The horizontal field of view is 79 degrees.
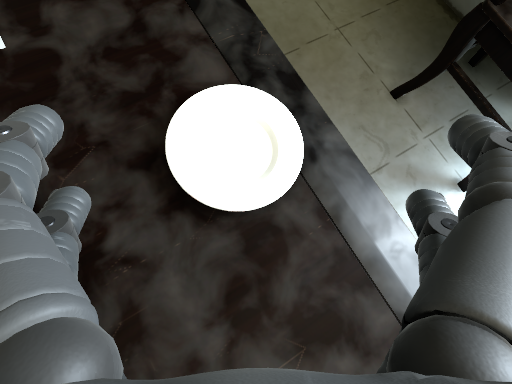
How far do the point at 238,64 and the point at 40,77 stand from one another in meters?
0.193

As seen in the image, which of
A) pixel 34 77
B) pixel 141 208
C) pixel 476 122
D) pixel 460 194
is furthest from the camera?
pixel 460 194

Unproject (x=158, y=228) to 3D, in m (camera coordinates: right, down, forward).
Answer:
(-0.085, 0.032, 0.270)

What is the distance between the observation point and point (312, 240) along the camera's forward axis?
283mm

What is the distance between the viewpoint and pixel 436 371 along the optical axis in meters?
0.041

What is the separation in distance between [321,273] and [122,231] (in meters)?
0.177

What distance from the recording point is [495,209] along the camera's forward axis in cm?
6.7

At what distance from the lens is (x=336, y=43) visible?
1.326 meters

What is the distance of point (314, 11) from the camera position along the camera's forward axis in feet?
4.471

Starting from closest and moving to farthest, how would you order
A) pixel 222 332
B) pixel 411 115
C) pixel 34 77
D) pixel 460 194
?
pixel 222 332 → pixel 34 77 → pixel 460 194 → pixel 411 115

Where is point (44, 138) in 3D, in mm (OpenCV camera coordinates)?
(-72, -18, 105)

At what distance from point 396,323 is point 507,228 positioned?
24.7cm

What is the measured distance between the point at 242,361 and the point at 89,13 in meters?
0.370

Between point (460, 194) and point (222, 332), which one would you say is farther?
point (460, 194)

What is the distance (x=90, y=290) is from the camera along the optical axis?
249 millimetres

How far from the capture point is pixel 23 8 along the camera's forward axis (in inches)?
12.46

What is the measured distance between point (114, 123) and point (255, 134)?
0.134 m

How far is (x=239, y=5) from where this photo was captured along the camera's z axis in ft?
1.177

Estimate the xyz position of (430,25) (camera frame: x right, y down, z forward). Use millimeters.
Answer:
(802, -765, 1423)

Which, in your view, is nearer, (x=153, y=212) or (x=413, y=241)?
(x=153, y=212)

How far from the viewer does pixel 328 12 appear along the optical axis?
1.371 meters

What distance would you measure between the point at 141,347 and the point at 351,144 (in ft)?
3.600
